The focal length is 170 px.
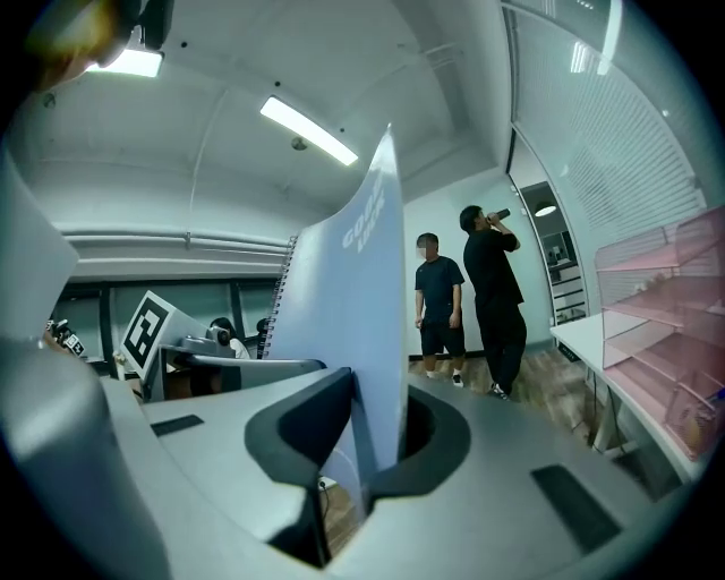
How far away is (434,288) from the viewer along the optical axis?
157.9 cm

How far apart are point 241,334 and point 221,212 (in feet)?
5.242

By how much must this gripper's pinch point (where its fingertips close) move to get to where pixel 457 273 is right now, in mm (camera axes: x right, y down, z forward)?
(893, -176, 1382)

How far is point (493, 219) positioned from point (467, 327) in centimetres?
136.8

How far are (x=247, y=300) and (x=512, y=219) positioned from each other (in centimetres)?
359.3

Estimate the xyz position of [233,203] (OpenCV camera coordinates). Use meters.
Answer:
(-1.722, -1.116, 1.842)

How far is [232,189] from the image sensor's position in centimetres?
183.0

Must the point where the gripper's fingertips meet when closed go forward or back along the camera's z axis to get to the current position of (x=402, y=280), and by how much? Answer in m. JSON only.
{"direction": "back", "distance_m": 0.022}

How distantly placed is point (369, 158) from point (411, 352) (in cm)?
309.0

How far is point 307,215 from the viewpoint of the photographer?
2790mm

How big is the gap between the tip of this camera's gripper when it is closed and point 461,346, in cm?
173.8

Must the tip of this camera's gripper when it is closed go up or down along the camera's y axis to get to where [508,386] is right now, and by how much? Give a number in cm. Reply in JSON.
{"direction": "down", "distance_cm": 68.4}

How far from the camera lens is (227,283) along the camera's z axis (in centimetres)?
189.5

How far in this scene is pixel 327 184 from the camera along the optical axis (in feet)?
8.760

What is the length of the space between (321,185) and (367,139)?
1.080 m

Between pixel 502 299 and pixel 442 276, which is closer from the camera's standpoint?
pixel 502 299

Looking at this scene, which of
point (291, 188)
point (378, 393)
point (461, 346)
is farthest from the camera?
point (291, 188)

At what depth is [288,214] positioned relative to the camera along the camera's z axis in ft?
8.167

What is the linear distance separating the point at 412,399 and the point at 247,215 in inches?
105.85

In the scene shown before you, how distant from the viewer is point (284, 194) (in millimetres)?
2478

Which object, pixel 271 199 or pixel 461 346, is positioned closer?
pixel 461 346

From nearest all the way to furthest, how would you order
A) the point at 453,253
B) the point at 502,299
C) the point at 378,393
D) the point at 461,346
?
the point at 378,393, the point at 502,299, the point at 461,346, the point at 453,253

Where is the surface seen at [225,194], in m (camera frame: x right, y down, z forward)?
(-1.818, -1.230, 1.756)

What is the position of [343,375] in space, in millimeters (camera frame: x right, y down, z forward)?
(-11, 54, 97)

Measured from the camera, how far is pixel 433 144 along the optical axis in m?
2.245

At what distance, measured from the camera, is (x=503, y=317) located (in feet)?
3.451

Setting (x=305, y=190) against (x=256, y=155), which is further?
(x=305, y=190)
